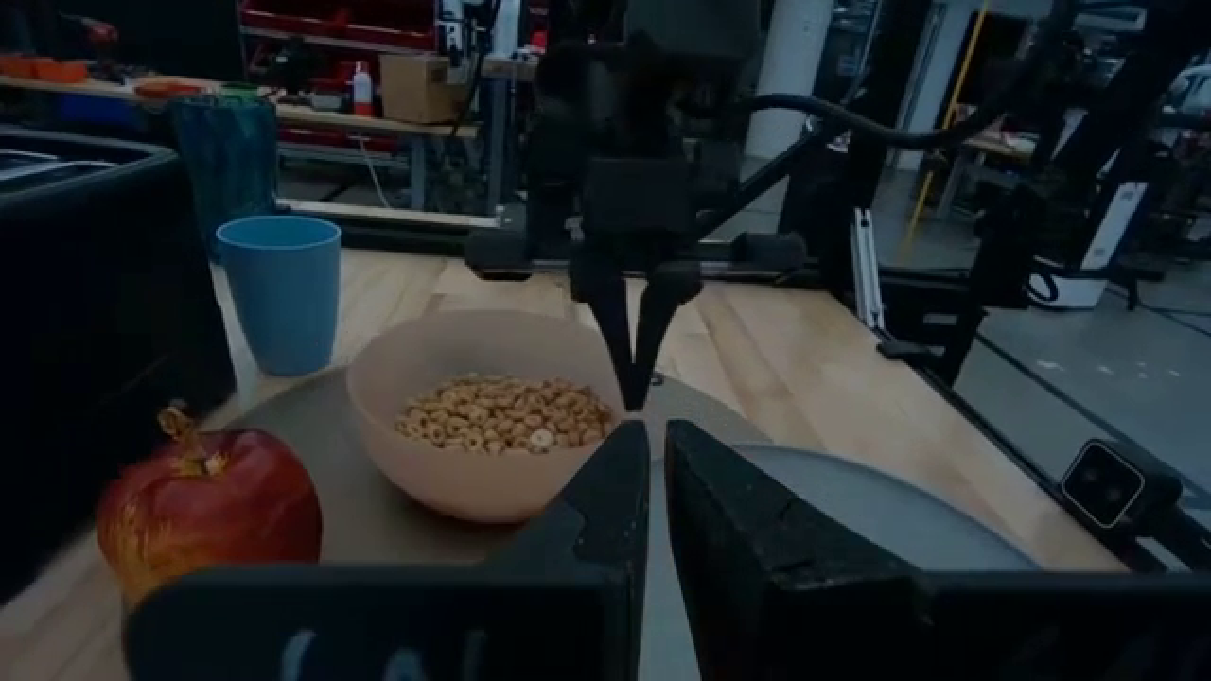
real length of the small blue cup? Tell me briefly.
That's around 4.6 inches.
